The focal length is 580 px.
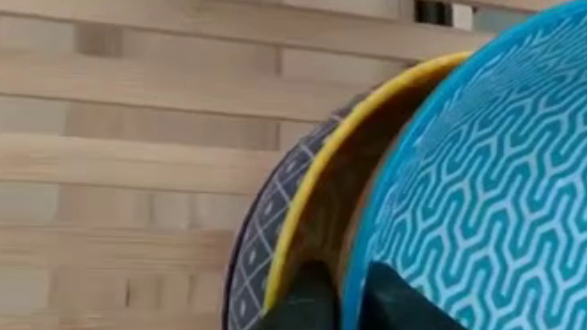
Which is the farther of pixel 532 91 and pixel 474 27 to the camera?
pixel 474 27

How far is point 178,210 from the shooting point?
0.620 feet

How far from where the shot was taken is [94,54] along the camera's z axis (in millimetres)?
190

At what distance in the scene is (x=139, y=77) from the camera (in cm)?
19.2

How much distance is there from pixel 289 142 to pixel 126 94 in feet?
0.185

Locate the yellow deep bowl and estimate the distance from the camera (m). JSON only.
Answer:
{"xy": [328, 229], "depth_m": 0.107}

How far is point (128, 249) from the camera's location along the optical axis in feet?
0.601

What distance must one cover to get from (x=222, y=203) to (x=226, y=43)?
5.5 centimetres

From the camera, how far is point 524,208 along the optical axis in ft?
0.437

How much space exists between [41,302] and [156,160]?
56 millimetres

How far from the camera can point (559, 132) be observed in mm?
131

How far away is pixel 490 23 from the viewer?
0.751 feet

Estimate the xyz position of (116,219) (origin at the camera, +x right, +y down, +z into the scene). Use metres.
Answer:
(-0.057, 0.017, 0.184)

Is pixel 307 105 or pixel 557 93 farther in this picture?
pixel 307 105

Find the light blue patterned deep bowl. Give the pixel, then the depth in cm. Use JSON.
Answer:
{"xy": [570, 222], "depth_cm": 13.7}

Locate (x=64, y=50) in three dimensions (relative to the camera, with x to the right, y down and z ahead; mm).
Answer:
(-74, -37, 188)

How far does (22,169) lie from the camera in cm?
17.9

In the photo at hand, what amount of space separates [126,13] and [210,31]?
2.8 cm

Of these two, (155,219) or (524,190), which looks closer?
(524,190)
